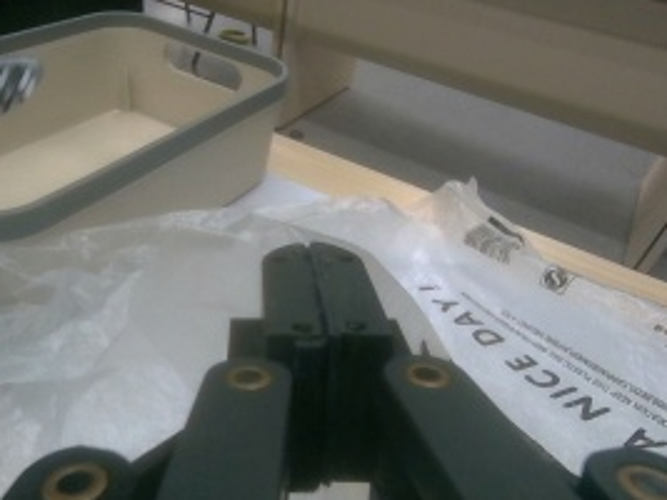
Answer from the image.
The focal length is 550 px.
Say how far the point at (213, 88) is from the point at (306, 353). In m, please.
Roughly 0.406 m in a straight line.
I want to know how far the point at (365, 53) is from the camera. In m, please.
It's about 1.691 m away.
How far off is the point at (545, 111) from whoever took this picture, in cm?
Depth: 155.6 cm.
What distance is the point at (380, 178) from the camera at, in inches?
About 19.5 in.
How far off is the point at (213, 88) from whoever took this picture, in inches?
The camera is 17.5 in from the point at (213, 88).
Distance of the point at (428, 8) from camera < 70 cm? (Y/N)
N
